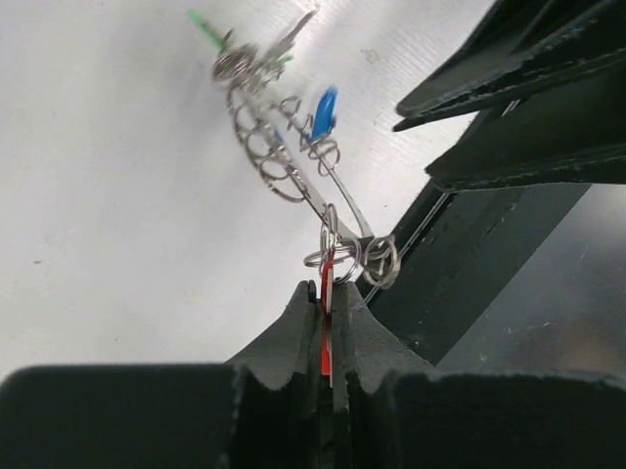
1. How far does point (94, 178) sit from point (374, 339) in centimetres?
34.6
2. Depth reading at point (299, 426) in centimetres?
4.9
3. point (374, 339) vs point (514, 241), which is further away
point (514, 241)
4. Which object lies further away from the lens, point (94, 178) or point (290, 321)?
point (94, 178)
